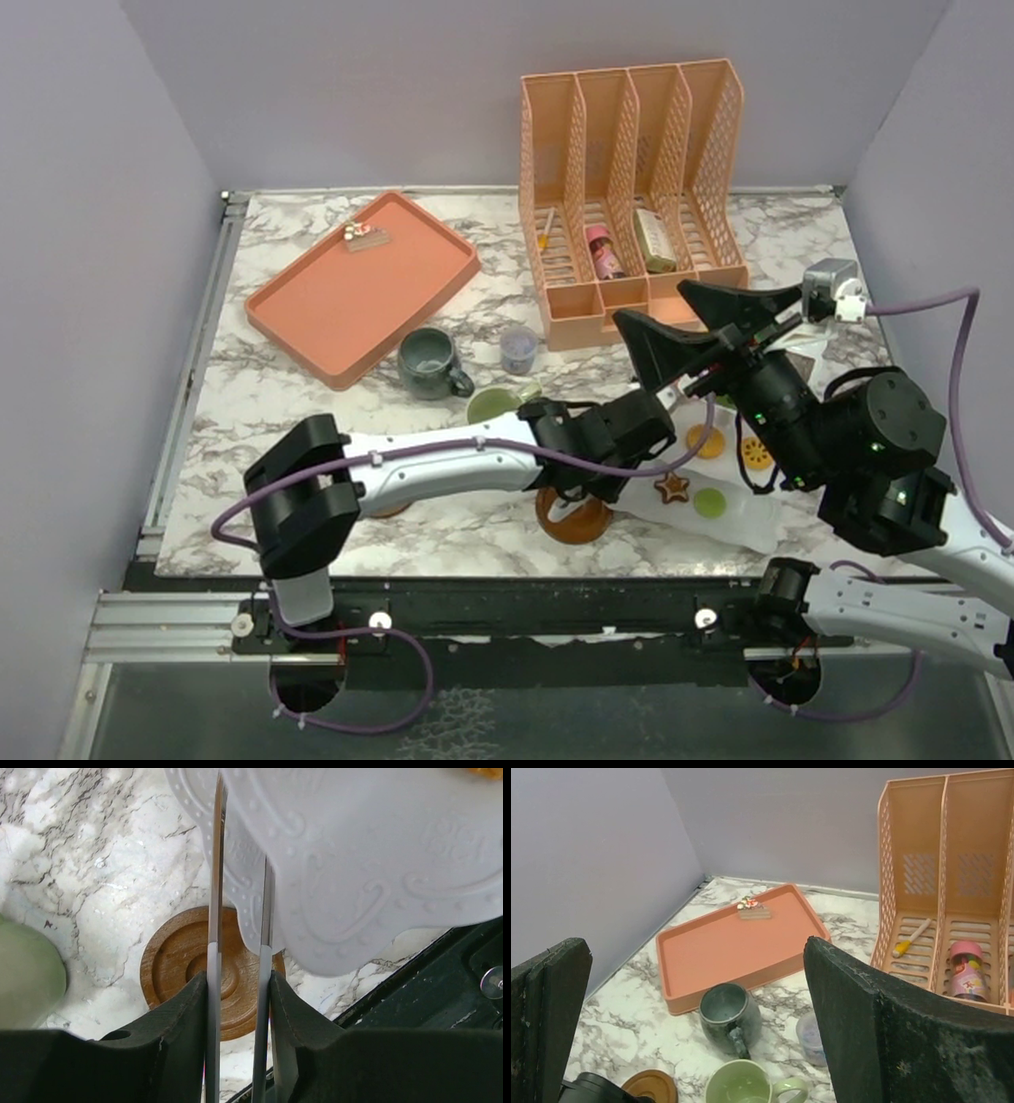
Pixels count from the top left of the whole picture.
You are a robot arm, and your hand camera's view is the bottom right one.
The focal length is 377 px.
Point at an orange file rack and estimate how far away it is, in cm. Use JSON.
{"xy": [979, 861], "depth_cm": 59.0}
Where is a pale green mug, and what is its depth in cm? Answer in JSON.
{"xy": [746, 1084], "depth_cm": 50.5}
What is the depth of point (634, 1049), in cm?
67.8
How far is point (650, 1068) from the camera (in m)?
0.63
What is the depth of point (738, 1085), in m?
0.51
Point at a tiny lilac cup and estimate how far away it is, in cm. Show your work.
Pixel: (811, 1038)
Endpoints: (803, 1016), (816, 1066)
Apparent size = √((816 - 803)² + (1066 - 1016)²) = 52 px
Real size ≈ 7.2 cm
Distance from the camera = focal length × real size / apparent size = 377 × 7.2 / 52 = 52.2 cm
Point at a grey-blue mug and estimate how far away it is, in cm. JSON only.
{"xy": [728, 1012], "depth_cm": 59.0}
